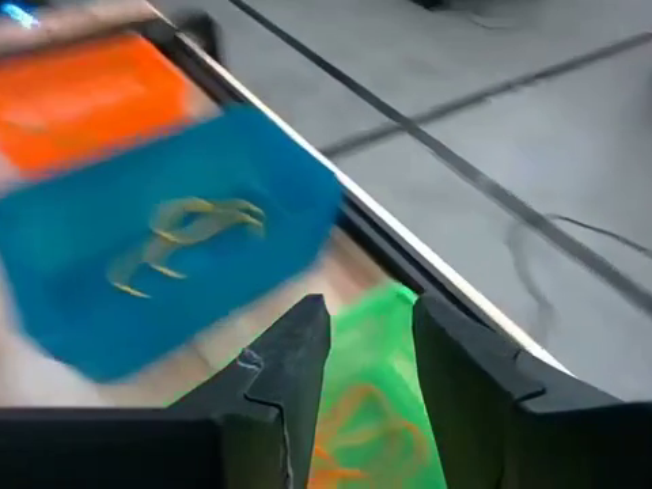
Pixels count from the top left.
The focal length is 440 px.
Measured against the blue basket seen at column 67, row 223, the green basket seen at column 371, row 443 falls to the right in the image.
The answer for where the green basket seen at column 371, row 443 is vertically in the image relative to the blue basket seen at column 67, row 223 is down.
